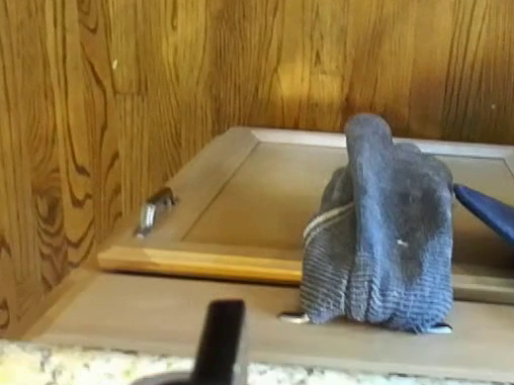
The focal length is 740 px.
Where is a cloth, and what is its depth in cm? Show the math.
Location: (376, 235)
Opposite edges: (314, 218), (451, 226)
Size in pixels = √((451 − 314)² + (226 − 218)²) = 137 px
Real size ≈ 11.2 cm
Distance = focal length × real size ÷ size in pixels = 740 × 11.2 ÷ 137 = 60.5 cm
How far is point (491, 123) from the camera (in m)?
1.281
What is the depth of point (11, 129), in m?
1.396
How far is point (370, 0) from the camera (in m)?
1.234
